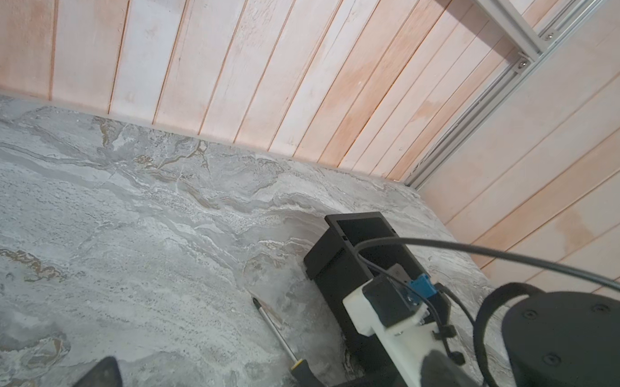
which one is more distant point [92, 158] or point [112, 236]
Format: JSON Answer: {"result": "point [92, 158]"}
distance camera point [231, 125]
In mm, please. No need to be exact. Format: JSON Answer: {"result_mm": 523}
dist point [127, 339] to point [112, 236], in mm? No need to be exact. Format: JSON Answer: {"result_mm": 98}
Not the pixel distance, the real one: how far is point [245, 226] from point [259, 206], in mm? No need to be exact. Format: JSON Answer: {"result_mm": 49}
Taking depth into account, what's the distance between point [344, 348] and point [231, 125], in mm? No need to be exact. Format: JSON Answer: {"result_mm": 370}
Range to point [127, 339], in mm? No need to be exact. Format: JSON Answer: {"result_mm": 227}
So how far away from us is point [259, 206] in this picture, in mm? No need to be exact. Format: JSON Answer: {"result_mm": 431}
